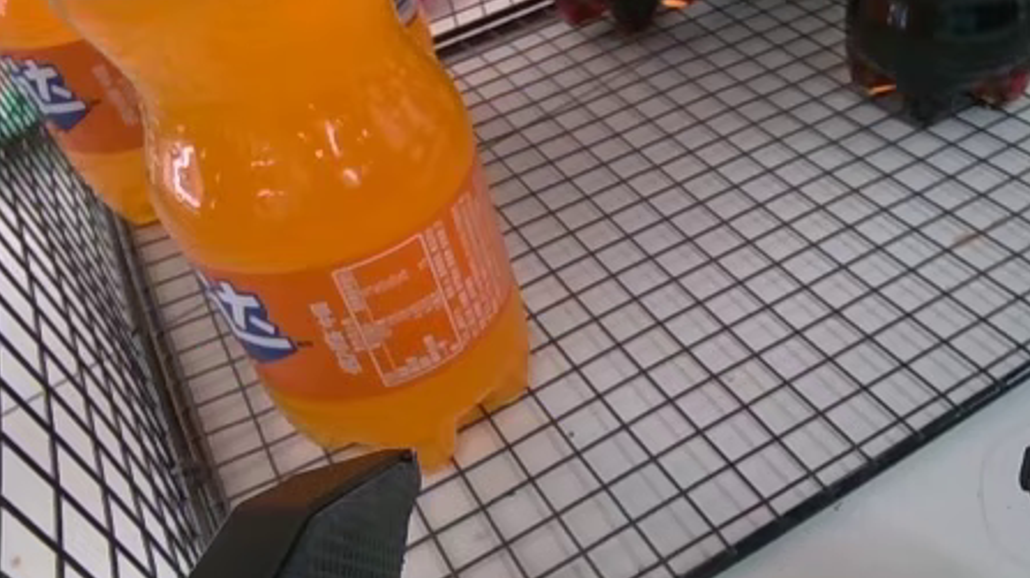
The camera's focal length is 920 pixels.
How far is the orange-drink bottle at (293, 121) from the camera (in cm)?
17.4
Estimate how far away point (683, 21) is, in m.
0.345
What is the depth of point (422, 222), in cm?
16.9
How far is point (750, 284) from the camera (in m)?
0.239
